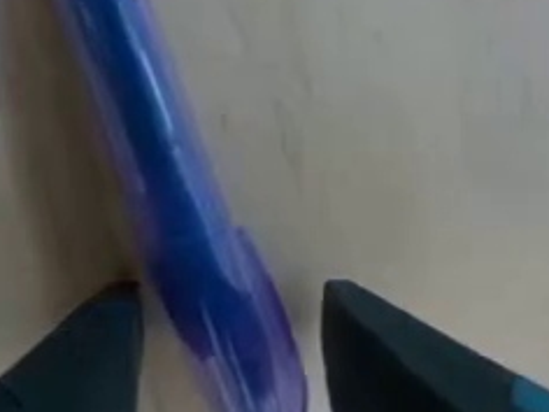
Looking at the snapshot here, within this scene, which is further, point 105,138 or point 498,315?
point 498,315

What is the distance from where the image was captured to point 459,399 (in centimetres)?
7.5

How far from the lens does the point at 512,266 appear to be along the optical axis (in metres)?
0.133

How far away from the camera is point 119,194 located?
0.109 metres

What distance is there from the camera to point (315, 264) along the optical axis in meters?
0.122

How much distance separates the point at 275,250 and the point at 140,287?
0.022 metres

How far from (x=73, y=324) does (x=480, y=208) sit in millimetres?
72

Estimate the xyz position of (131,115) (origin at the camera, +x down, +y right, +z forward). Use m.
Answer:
(-0.012, -0.019, 0.098)

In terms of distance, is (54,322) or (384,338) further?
(54,322)

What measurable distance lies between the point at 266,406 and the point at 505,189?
0.171 ft

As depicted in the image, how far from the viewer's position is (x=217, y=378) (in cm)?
11.1

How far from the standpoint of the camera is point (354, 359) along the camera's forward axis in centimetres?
9.5

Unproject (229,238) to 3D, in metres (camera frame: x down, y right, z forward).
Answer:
(0.005, -0.007, 0.107)

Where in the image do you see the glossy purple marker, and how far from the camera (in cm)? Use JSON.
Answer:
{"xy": [157, 161], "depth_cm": 10.0}

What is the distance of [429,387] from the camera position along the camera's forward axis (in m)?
0.077

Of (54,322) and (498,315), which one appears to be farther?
(498,315)

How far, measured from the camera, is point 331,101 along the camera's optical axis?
0.116 meters
